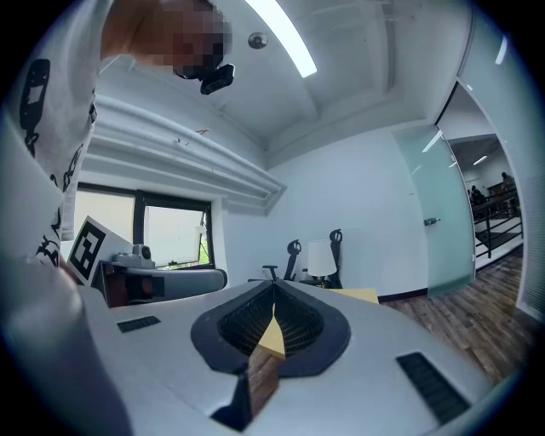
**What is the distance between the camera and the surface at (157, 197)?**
The depth is 116.0 cm.

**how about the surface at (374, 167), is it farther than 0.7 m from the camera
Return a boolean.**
true

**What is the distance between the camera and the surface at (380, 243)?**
134.8 cm or so.

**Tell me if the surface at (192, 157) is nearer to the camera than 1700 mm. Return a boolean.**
true

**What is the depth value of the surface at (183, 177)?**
The camera is 122.7 cm from the surface at (183, 177).

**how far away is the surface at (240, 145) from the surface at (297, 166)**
Approximately 105.5 cm.

